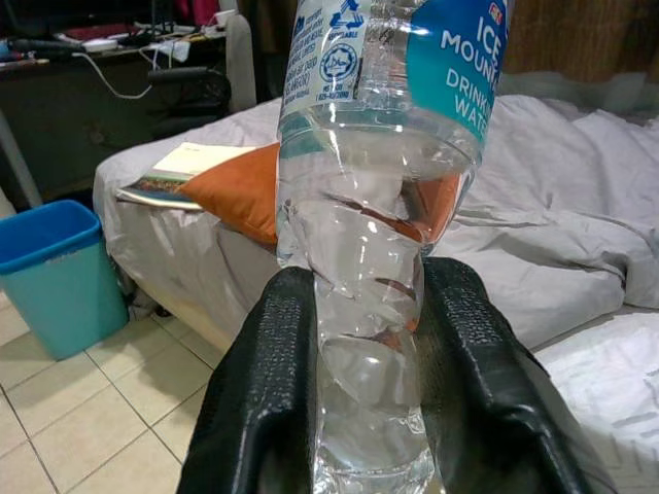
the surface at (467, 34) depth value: 3 inches.
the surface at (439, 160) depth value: 4 inches.
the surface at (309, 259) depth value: 4 inches.
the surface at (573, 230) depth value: 19 inches.
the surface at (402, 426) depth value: 4 inches.
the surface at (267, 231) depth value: 23 inches.
